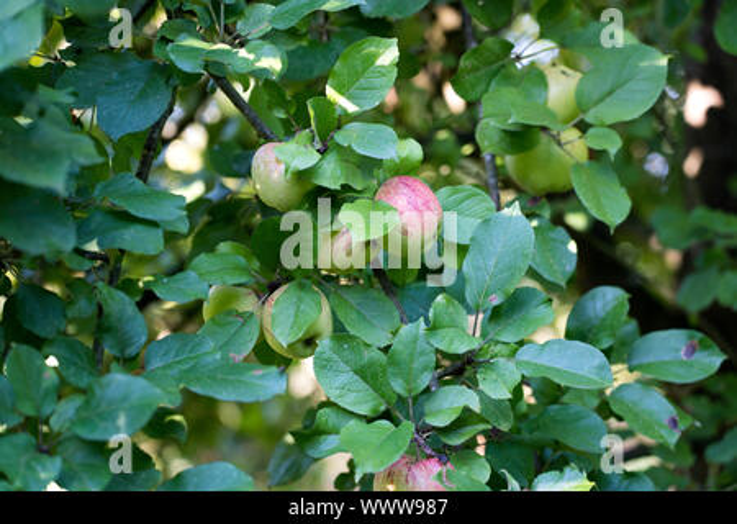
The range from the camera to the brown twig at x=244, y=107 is 93.9 cm.
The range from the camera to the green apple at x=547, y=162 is 101.7 cm.
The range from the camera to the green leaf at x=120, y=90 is 93.2 cm.
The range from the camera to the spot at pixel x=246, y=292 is 93.0 cm.
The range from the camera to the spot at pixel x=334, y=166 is 85.8 cm.
